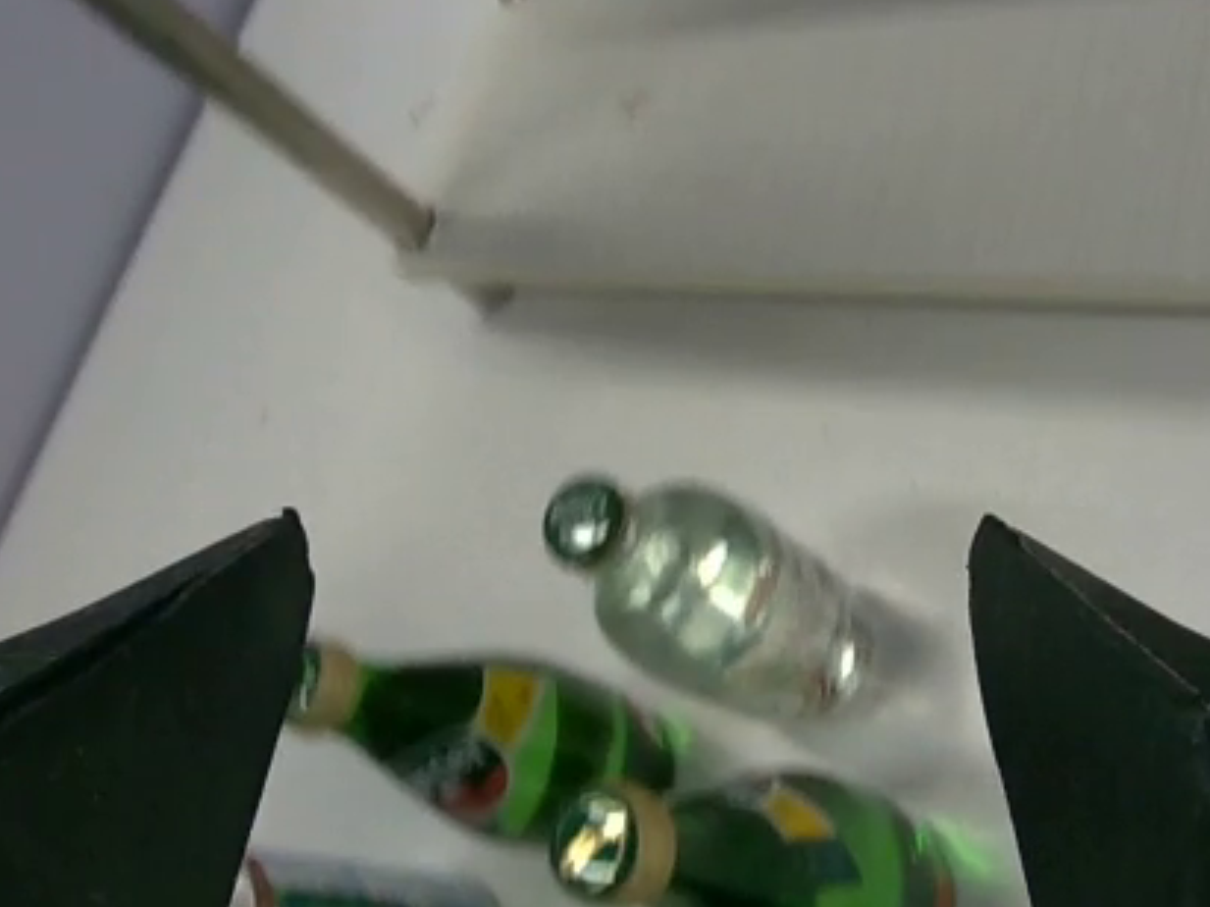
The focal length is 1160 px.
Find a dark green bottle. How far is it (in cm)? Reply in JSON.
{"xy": [496, 743], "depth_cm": 37.9}
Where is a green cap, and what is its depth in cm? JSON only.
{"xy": [587, 507], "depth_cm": 33.0}
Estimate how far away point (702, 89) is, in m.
0.529
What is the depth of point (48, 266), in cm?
81.3
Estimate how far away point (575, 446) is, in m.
0.566
